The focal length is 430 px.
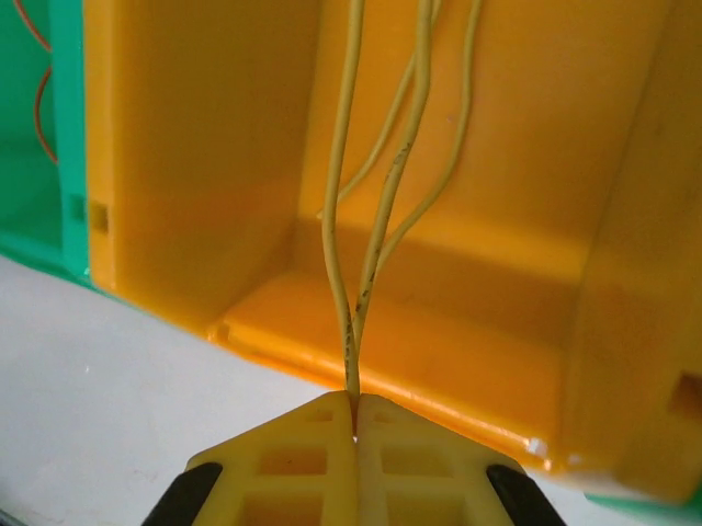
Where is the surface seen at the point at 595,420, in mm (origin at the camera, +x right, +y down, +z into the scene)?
(46, 29, 80)

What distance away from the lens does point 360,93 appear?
0.142m

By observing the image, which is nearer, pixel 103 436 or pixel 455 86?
pixel 455 86

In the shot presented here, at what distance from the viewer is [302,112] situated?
5.76 inches

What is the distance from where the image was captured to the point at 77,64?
0.089m

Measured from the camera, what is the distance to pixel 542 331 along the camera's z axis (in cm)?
13.5

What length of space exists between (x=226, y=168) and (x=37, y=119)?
116mm

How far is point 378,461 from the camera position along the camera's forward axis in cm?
6.5

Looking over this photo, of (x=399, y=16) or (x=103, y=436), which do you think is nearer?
(x=399, y=16)

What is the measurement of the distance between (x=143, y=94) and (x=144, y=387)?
188 millimetres

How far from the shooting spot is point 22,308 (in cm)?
26.3

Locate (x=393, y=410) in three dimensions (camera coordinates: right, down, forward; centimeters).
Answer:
(0.8, 2.8, 8.2)

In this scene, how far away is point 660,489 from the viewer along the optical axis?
0.062 meters

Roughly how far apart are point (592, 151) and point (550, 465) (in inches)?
3.29

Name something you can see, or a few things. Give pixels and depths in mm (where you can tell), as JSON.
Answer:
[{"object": "orange bin", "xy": [196, 164], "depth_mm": 110}, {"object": "yellow cables", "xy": [376, 236]}]

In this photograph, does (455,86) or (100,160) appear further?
(455,86)

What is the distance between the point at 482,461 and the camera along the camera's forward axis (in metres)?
0.065
